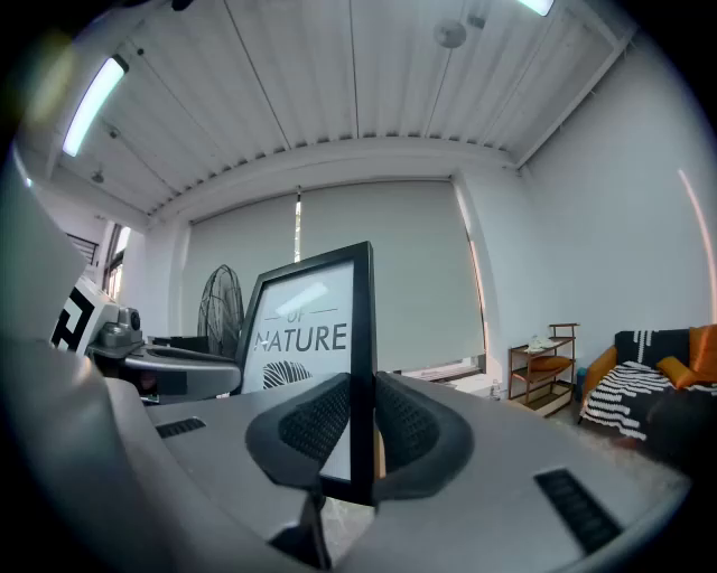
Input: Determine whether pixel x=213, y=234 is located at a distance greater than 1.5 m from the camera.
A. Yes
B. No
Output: A
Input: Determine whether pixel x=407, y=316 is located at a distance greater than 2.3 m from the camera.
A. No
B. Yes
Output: A
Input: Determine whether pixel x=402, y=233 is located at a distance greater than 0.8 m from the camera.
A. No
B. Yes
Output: B
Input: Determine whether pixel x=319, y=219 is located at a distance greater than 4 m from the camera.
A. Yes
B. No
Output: B
